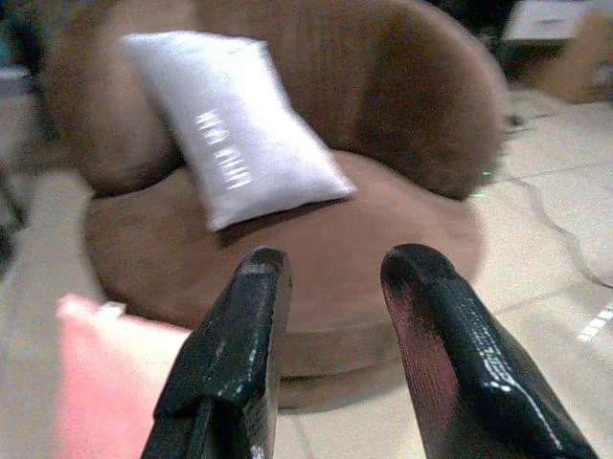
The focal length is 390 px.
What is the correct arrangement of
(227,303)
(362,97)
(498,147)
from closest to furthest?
(227,303) < (498,147) < (362,97)

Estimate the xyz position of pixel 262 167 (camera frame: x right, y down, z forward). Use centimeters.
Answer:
(-7.3, -9.5, 60.8)

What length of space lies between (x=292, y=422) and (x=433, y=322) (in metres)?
0.841

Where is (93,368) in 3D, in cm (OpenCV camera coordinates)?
(-30.5, 19.7, 55.0)

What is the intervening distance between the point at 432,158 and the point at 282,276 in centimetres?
82.4

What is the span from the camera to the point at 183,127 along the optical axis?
66.4cm

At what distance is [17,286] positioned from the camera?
39.59 inches

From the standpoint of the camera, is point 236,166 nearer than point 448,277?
No

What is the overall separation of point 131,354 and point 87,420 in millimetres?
113

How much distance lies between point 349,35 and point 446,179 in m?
0.391

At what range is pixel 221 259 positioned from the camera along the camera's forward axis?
61.3 cm

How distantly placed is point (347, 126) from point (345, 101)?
5.8 cm

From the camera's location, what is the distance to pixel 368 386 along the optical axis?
826 millimetres

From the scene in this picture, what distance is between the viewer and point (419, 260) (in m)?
0.084

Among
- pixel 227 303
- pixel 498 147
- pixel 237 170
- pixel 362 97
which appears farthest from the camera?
pixel 362 97

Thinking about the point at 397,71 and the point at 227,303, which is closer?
the point at 227,303

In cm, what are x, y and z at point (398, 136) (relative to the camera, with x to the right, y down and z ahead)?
(20.1, -21.0, 88.7)

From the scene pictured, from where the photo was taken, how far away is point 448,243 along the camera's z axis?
73.3 cm

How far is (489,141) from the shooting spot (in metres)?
0.798

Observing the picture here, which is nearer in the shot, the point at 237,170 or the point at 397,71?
the point at 237,170

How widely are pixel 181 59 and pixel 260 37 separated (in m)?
0.245

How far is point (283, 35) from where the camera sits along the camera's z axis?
871 mm

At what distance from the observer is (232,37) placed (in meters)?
0.841
